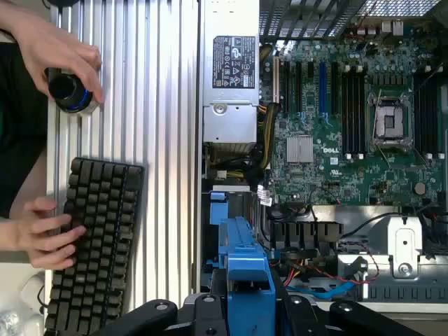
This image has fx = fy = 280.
Q: What size is the knob @ x=71, y=91 along its longest edge? Roughly is fine. Tell me briefly.
A: Maybe 9 cm.
Q: Does the knob @ x=71, y=91 measure less than 10 cm from side to side? Return a boolean.
A: true
